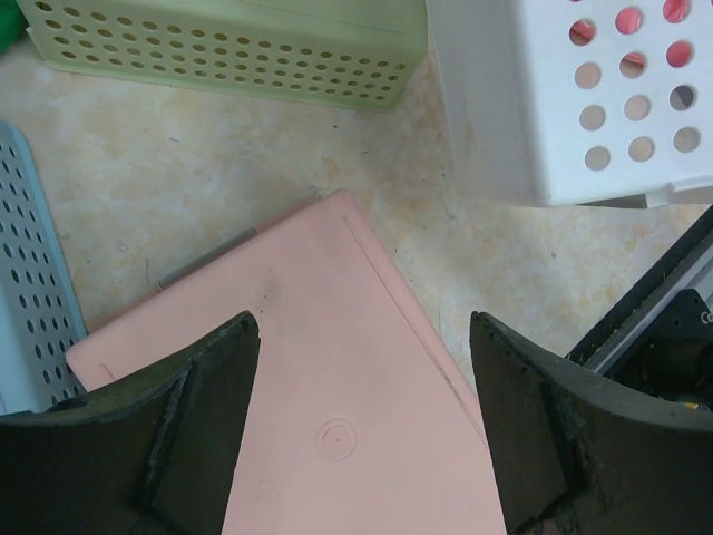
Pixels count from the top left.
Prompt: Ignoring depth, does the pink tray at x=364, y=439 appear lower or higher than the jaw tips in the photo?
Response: Lower.

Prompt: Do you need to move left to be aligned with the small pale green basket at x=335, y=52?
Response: Yep.

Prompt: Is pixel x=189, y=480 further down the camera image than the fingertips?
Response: Yep.

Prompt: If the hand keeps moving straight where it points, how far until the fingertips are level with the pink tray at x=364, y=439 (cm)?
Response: About 1.2 centimeters.

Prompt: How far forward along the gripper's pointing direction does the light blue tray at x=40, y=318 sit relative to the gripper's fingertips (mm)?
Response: About 58 millimeters.

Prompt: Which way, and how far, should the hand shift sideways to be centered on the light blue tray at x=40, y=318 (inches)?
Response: Left 7.5 inches.

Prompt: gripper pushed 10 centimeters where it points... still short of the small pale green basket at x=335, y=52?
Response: Yep.

